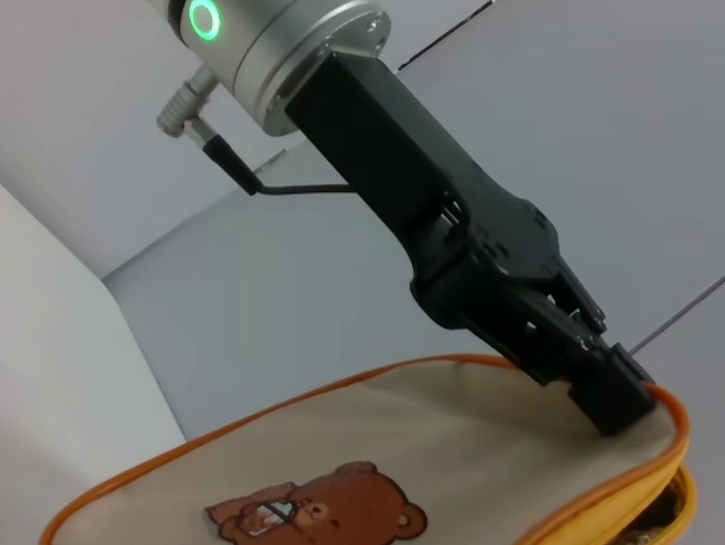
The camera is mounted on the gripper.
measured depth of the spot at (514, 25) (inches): 32.0
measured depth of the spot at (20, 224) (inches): 26.5
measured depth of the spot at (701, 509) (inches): 19.9
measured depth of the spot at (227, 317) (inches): 29.0
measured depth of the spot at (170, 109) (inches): 9.6
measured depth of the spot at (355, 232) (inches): 29.0
